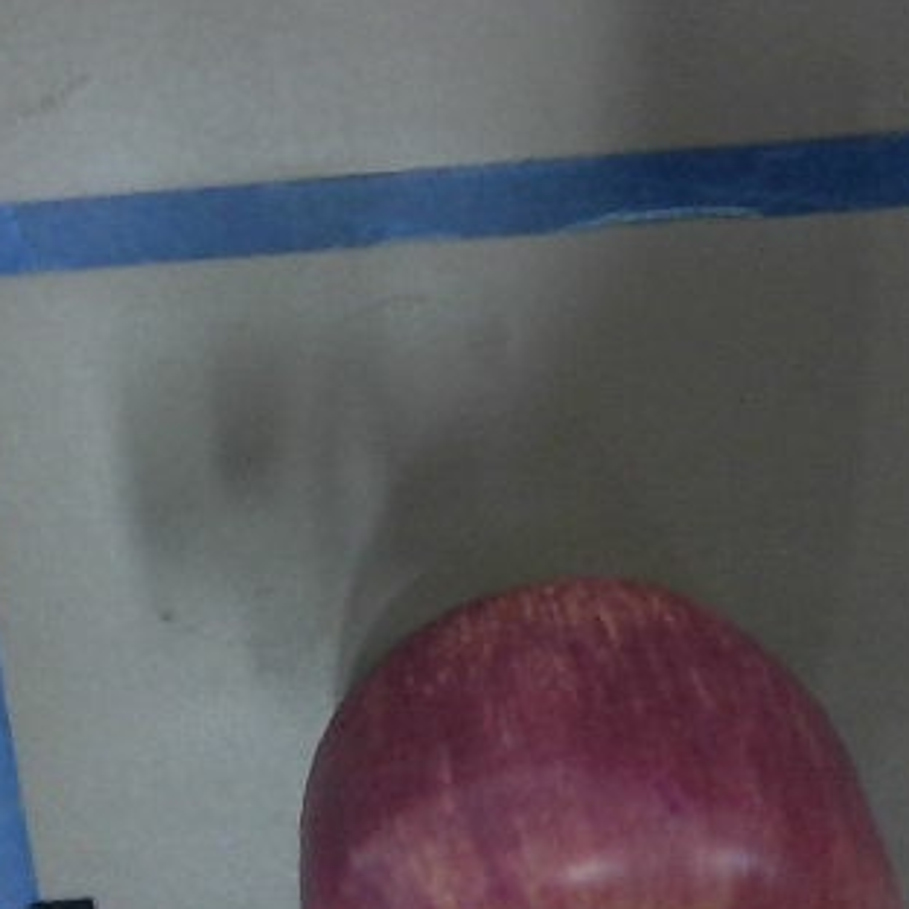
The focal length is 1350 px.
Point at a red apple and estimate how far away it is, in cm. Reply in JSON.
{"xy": [601, 901], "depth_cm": 14.1}
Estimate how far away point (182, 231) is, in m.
0.185
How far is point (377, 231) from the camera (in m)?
0.184
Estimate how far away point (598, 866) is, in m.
0.142
